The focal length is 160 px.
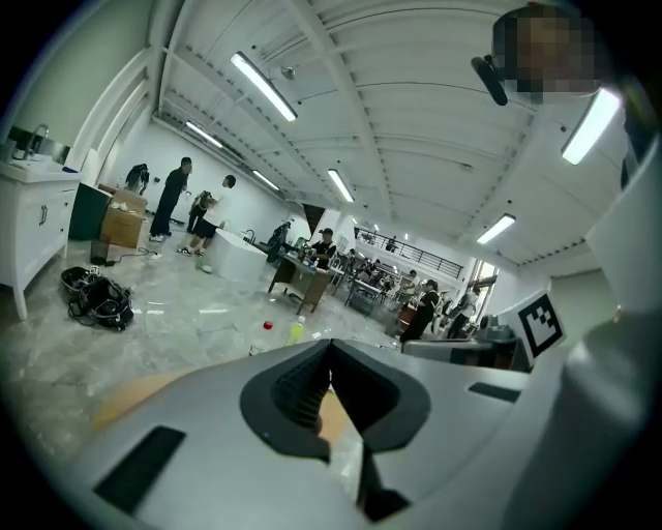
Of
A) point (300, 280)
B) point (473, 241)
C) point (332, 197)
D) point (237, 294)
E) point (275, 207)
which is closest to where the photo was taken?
point (237, 294)

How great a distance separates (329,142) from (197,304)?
306.7 centimetres

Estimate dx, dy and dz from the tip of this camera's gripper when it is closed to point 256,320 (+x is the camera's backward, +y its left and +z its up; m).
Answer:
(-1.483, 0.834, -0.607)

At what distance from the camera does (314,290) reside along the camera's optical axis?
2.36 meters

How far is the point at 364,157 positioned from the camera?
2377 millimetres

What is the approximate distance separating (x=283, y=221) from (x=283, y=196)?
2.808ft

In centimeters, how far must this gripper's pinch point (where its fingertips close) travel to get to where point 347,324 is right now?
285.9

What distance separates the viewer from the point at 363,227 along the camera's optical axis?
4.99m

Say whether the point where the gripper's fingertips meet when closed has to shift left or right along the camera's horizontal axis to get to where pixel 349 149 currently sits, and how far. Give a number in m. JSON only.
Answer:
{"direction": "right", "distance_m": 0.331}

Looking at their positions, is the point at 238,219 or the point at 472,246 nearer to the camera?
the point at 472,246

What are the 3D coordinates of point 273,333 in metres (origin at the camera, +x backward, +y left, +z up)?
(-1.508, 0.592, -0.765)

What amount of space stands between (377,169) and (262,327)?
9.357 ft

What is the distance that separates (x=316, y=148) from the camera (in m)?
2.66

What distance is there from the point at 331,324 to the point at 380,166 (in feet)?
9.15

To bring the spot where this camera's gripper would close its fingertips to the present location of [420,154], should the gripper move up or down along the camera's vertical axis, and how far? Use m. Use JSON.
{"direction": "up", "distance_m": 1.559}

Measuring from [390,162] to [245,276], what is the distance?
3125mm

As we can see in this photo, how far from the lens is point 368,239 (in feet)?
16.22

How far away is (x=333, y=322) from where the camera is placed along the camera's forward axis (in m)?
2.58

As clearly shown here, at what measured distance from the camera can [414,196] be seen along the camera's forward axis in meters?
2.77

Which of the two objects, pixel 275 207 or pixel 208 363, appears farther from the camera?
pixel 275 207

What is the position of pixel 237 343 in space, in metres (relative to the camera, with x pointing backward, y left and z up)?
(-1.118, 0.781, -0.692)

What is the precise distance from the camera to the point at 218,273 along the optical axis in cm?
213.6

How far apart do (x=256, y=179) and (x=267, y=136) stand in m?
1.91

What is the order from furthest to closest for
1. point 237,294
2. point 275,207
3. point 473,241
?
point 275,207 > point 473,241 > point 237,294

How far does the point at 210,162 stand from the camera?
3501mm

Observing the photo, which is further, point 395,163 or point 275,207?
point 275,207

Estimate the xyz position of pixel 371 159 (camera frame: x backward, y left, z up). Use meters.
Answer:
(-2.153, -0.669, 1.611)
